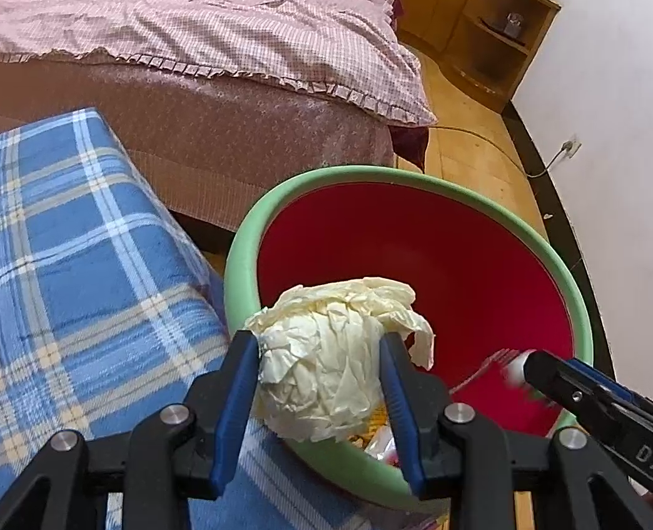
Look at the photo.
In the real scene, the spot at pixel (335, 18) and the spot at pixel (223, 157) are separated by 373 millimeters, point to point.
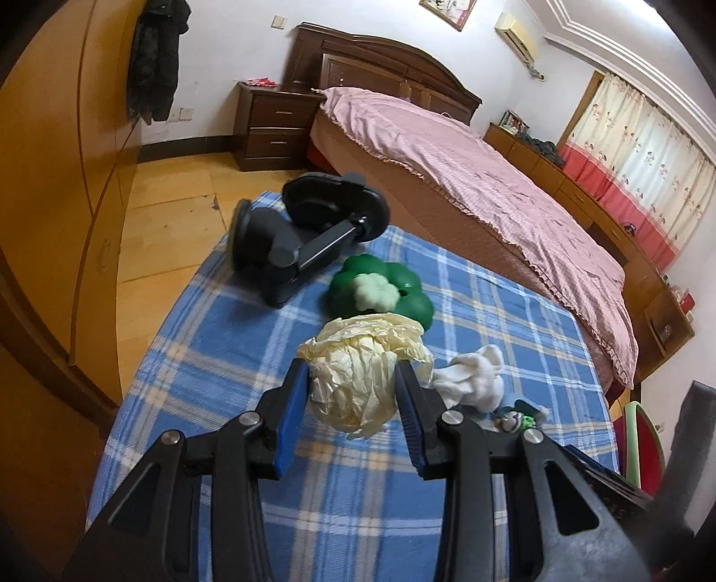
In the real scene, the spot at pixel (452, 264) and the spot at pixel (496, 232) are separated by 573 millimeters, point to point.
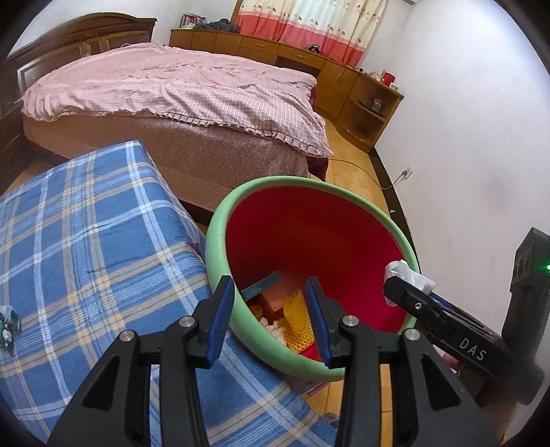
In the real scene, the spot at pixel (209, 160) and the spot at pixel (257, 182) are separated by 447 millimeters, point to point.
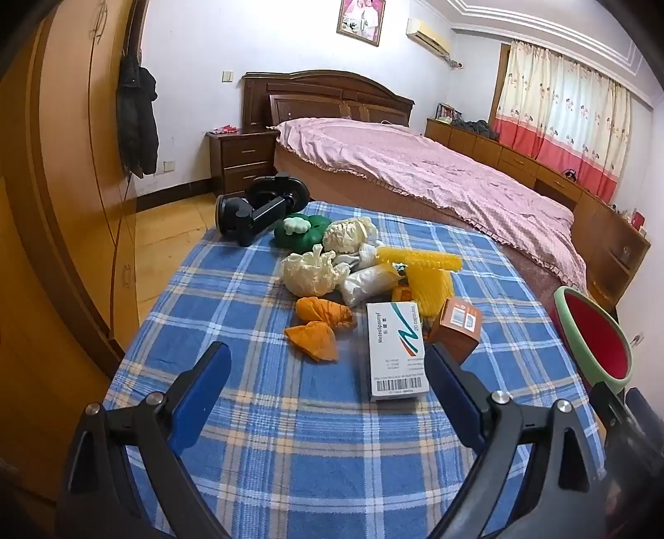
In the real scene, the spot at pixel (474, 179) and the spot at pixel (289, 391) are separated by 1531 millimeters, point to point.
